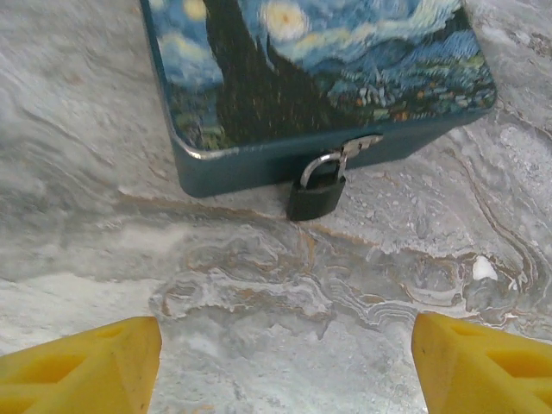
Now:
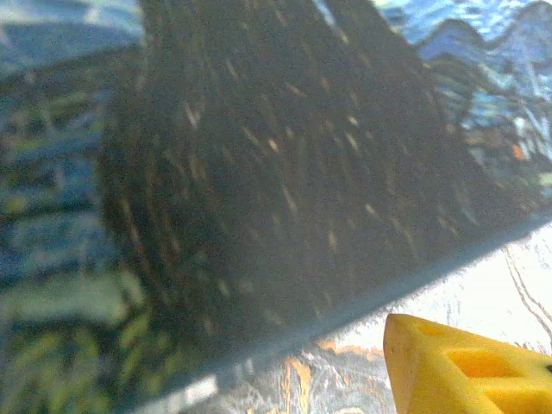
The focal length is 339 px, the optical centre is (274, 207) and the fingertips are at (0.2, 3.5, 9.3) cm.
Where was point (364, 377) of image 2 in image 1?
[350, 252]
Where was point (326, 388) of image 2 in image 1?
[324, 252]
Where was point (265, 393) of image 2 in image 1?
[288, 247]
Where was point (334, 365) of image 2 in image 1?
[329, 241]
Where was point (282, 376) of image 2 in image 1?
[297, 241]
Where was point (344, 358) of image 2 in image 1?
[336, 239]
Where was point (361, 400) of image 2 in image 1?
[348, 264]
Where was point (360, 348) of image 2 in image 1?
[346, 235]
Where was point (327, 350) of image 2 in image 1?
[325, 233]
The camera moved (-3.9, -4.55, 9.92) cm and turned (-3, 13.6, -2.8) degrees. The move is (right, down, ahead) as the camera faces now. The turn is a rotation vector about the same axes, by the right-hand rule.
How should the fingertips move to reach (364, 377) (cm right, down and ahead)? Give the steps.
Same point in image 1: (350, 252)
Lens distortion: small
With the camera's turn undone = (350, 252) rotated by (3, -13.6, 2.8) degrees = (266, 235)
Disparity in y = 235 - 377 = -142 px
Pixels from centre = 235 - 207 = 28 px
Depth = (focal length * move down - pixels from centre * move ahead) / disparity = (339 * (-4.55) - 28 * 9.92) / (-142) = (-1542.45 - 277.76) / (-142) = -1820.21 / (-142) = 12.8 cm
Right of the camera = (x - centre x) * depth / focal length = (364 - 274) * 12.8 / 339 = 3.4 cm
Down from the camera = (y - centre y) * depth / focal length = (377 - 207) * 12.8 / 339 = 6.4 cm
Offset = (right, down, depth) - fingertips = (3.4, 6.4, 12.8) - (0.2, 3.5, 9.3) = (3.2, 2.9, 3.5) cm
Would closing now pinch that exact spot? no
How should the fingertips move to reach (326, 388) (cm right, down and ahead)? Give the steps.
Same point in image 1: (324, 252)
Lens distortion: small
With the camera's turn undone = (324, 252) rotated by (3, -13.6, 2.8) degrees = (241, 234)
Disparity in y = 234 - 388 = -154 px
Pixels from centre = 234 - 207 = 27 px
Depth = (focal length * move down - pixels from centre * move ahead) / disparity = (339 * (-4.55) - 27 * 9.92) / (-154) = (-1542.45 - 267.84) / (-154) = -1810.29 / (-154) = 11.8 cm
Right of the camera = (x - centre x) * depth / focal length = (326 - 274) * 11.8 / 339 = 1.8 cm
Down from the camera = (y - centre y) * depth / focal length = (388 - 207) * 11.8 / 339 = 6.3 cm
Offset = (right, down, depth) - fingertips = (1.8, 6.3, 11.8) - (0.2, 3.5, 9.3) = (1.6, 2.8, 2.5) cm
Would closing now pinch that exact spot? no
